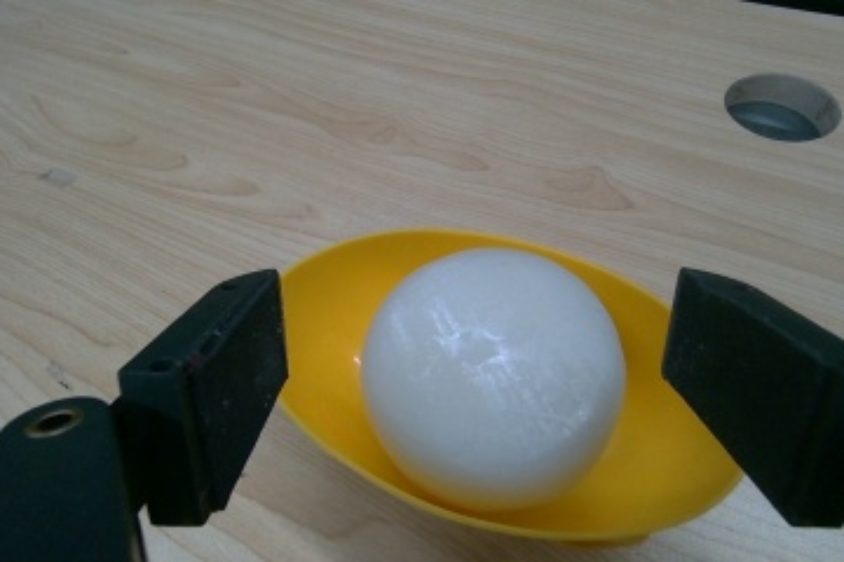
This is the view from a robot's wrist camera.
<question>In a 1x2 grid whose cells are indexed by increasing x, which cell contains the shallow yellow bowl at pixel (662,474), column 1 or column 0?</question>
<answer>Column 1</answer>
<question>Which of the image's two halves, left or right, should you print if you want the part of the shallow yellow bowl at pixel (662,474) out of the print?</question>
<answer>Left</answer>
